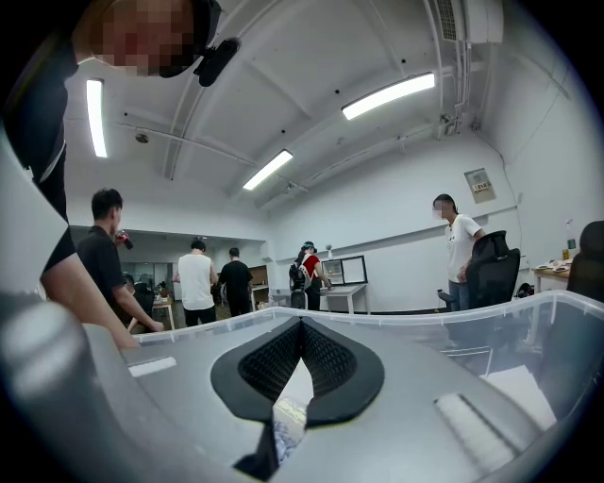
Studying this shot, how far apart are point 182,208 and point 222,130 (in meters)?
1.821

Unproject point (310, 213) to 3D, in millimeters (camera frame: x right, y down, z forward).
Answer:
(186, -740, 3296)

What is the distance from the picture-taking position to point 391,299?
2.244 metres

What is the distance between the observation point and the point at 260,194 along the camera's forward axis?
12.355ft

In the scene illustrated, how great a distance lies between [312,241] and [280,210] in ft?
4.530

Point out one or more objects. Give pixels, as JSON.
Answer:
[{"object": "white ceiling", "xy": [310, 57]}]

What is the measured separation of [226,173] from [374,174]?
3.049 meters

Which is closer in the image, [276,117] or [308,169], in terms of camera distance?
[276,117]

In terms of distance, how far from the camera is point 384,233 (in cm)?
230.1

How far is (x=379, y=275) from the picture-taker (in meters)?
2.395

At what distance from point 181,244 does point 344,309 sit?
6112mm

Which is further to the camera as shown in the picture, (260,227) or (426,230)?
(260,227)

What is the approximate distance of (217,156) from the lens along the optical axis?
221.8 cm

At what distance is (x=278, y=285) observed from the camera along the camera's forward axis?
4.041 metres

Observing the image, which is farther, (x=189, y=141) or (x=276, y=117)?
(x=276, y=117)

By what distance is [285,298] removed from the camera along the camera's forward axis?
3.688 meters

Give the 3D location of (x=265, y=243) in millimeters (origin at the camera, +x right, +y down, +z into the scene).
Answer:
(-1070, -36, 4111)

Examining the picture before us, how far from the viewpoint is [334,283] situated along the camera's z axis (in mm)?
2435
